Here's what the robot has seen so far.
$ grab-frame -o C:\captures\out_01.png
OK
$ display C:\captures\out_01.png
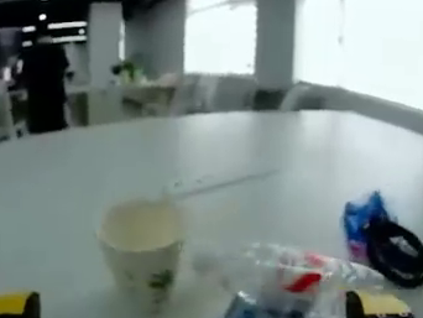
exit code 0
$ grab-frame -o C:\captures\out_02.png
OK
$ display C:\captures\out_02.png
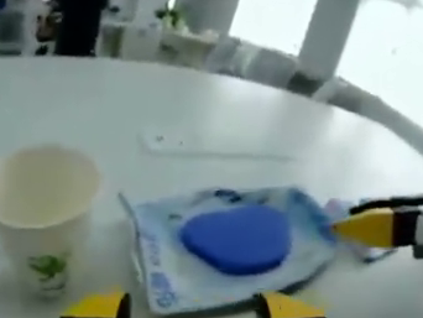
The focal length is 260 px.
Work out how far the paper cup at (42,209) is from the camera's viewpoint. 0.1 m
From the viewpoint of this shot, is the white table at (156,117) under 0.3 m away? No
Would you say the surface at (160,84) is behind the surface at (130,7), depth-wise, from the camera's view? No
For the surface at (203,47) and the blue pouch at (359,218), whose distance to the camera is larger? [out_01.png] The surface at (203,47)
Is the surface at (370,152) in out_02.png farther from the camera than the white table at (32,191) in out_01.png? Yes
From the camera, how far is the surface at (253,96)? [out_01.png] 2.6 m
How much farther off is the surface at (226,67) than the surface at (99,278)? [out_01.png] 3.5 m
